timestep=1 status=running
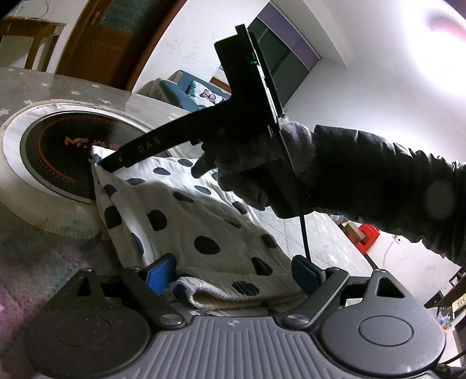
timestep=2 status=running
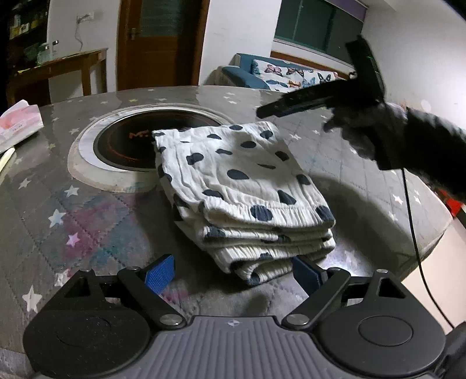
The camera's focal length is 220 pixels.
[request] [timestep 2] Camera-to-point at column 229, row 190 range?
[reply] 0.180 m
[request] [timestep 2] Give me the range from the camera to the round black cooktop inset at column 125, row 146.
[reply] 0.297 m
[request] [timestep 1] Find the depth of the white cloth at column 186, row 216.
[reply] 0.187 m
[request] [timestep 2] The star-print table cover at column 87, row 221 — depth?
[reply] 0.180 m
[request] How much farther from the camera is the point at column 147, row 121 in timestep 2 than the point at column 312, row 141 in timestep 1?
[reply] 0.181 m
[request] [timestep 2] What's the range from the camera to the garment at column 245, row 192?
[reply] 0.189 m
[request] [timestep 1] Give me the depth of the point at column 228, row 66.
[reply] 0.138 m
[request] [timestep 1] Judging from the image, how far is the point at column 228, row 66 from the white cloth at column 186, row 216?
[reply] 0.129 m
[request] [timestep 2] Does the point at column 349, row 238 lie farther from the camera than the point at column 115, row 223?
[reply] yes
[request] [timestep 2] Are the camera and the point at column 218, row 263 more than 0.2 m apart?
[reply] no
